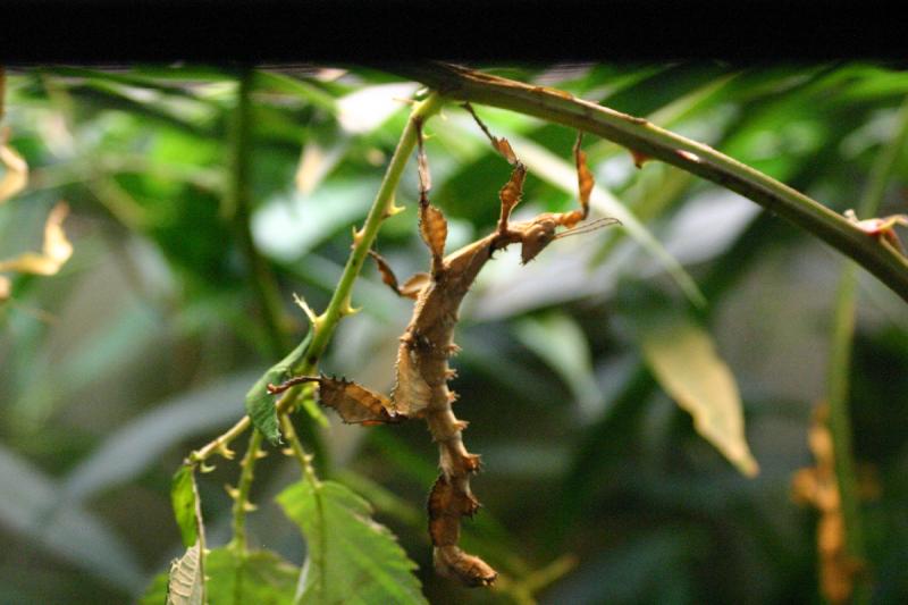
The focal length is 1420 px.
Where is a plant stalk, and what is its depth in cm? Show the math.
Location: (345, 278)
Edges: (202, 462), (440, 98)
Apparent size = sqrt((440 - 202)^2 + (462 - 98)^2) = 435 px
Actual size ≈ 9.9 cm
Distance from the camera = focal length * actual size / apparent size = 1420 * 9.9 / 435 = 32.3 cm
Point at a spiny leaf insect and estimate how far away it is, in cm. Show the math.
Location: (442, 346)
Edges: (438, 571), (499, 139)
Apparent size = sqrt((499 - 438)^2 + (571 - 139)^2) = 436 px
Actual size ≈ 10.8 cm
Distance from the camera = focal length * actual size / apparent size = 1420 * 10.8 / 436 = 35.2 cm
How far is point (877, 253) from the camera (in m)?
0.307
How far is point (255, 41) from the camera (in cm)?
26.3
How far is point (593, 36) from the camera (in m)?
0.263
